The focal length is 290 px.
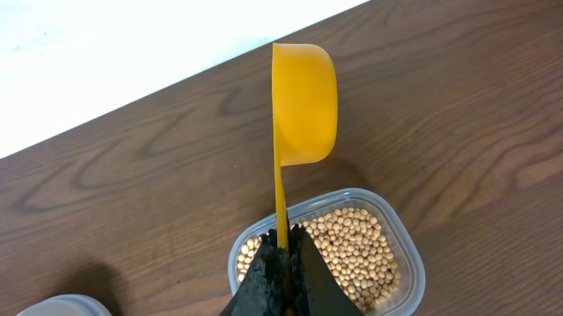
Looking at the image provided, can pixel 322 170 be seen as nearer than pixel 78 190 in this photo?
Yes

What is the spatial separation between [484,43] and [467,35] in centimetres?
2.6

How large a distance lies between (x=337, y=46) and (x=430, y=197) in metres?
0.266

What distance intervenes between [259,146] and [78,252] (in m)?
0.274

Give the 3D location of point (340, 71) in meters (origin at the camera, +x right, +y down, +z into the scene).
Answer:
(0.093, -0.127, 0.426)

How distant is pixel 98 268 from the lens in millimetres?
355

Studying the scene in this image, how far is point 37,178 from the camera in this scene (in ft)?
1.423

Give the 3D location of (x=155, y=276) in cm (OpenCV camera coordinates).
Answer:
(-14.8, 14.4, 33.9)

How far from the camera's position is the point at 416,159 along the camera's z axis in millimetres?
348

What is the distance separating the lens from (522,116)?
349 mm

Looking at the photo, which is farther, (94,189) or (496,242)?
(94,189)

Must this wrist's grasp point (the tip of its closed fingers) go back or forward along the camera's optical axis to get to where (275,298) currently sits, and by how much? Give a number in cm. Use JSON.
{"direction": "back", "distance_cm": 3.0}

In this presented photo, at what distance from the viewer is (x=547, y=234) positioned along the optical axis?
0.290 m

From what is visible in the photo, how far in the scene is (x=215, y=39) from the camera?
0.434 m

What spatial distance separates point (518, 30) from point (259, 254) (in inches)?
20.40

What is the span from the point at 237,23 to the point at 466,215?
39.3cm

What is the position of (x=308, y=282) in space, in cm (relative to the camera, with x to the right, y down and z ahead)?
(0.7, 2.9, 6.6)

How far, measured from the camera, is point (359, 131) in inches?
14.85

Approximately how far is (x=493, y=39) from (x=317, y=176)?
32.7 centimetres

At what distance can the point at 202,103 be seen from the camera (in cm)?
44.4

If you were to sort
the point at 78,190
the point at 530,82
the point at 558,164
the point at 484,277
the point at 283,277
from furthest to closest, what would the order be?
the point at 78,190
the point at 530,82
the point at 558,164
the point at 484,277
the point at 283,277

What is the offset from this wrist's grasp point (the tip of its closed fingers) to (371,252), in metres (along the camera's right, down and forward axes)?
(0.089, 0.057, 0.179)

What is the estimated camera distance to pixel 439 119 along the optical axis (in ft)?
1.199

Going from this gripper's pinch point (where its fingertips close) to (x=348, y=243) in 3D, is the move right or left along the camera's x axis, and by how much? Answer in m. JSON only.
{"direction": "right", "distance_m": 0.068}

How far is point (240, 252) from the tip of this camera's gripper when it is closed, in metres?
0.180

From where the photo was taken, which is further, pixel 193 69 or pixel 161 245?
pixel 193 69

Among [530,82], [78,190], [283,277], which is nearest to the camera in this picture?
[283,277]
